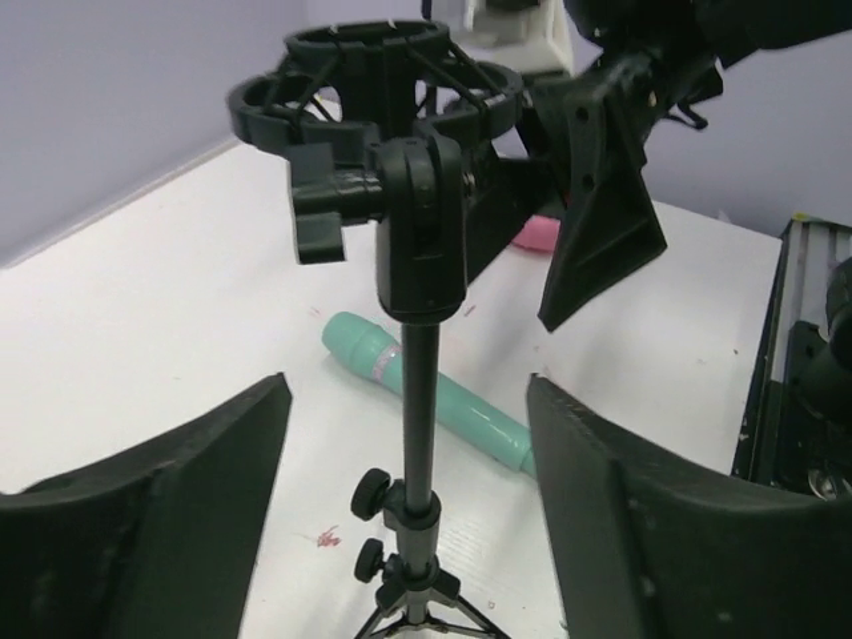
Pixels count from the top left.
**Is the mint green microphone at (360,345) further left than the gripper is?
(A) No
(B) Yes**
B

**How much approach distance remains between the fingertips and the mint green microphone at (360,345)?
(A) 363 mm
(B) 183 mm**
B

